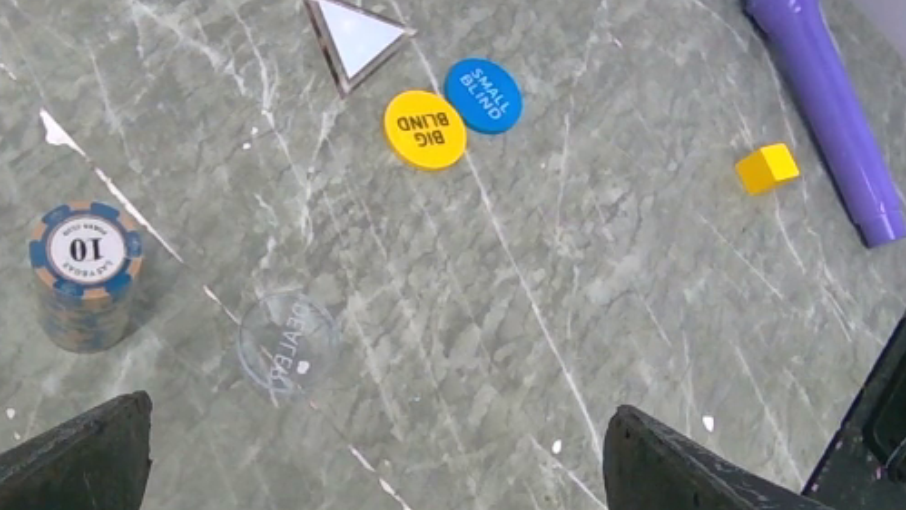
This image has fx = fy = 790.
Prompt: What about the round blue disc @ (480, 84), within 700 mm of the jaw tips? (Y/N)
Response: Y

Prompt: tcp to the yellow disc @ (422, 120) along the approach axis, how far
Use mm. Roughly is fine.
Response: 294

Prompt: Determine the axial distance between the fingertips and the mirrored triangle @ (358, 33). Use mm. Roughly is fine.
Response: 333

